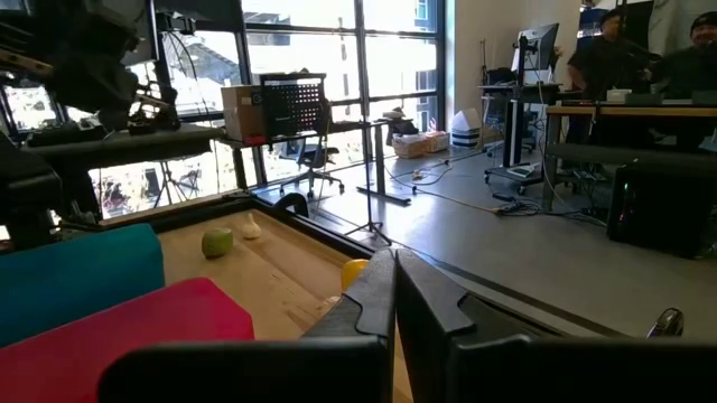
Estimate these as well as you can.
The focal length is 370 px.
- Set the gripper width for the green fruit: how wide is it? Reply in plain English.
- Measured across, the green fruit comes to 4.5 cm.
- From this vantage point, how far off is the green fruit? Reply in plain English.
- Relative to the camera, the green fruit sits at a depth of 56.4 cm.
